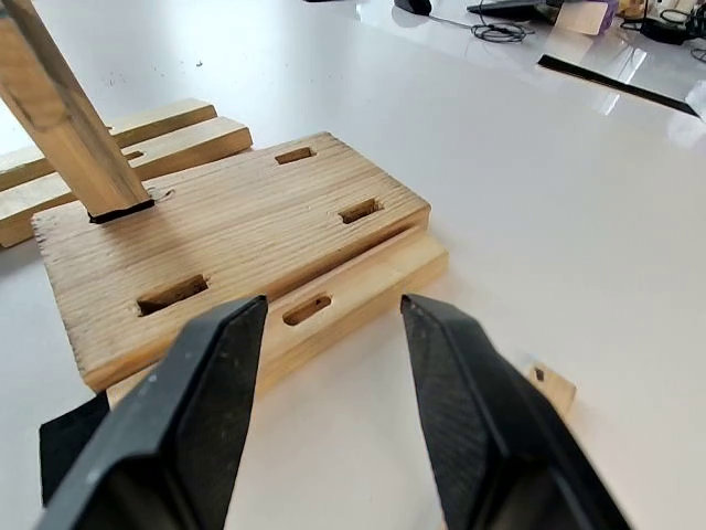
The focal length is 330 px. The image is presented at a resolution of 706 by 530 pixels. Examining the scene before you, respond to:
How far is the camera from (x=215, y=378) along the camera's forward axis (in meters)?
0.066

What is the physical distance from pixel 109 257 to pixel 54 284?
2.9 cm

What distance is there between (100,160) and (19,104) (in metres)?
0.045

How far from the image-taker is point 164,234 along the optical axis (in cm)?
20.8

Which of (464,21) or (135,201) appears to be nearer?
(135,201)

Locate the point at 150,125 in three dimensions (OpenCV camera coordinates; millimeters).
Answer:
(-172, -139, 295)

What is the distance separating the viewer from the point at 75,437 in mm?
139

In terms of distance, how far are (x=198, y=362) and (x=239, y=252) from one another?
14.5 centimetres

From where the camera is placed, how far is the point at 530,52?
594mm

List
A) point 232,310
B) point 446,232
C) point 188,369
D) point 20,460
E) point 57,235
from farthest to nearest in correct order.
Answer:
point 446,232 > point 57,235 > point 20,460 > point 232,310 > point 188,369

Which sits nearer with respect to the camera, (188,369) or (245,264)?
(188,369)

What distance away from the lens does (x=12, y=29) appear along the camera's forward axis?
128mm

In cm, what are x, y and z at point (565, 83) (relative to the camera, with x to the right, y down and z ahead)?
(32.8, -30.1, 50.2)

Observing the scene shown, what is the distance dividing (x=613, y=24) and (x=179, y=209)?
114.7 centimetres

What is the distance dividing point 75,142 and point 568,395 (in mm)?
286

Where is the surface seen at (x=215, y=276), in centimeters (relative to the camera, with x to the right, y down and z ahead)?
(-7.4, -0.4, 18.8)

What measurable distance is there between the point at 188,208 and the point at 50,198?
0.318ft

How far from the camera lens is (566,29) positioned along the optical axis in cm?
73.8

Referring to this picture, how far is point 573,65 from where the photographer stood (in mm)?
554

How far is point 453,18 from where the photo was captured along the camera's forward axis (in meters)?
0.714

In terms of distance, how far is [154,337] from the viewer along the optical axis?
6.40 inches

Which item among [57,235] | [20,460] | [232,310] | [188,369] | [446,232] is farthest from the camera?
[446,232]
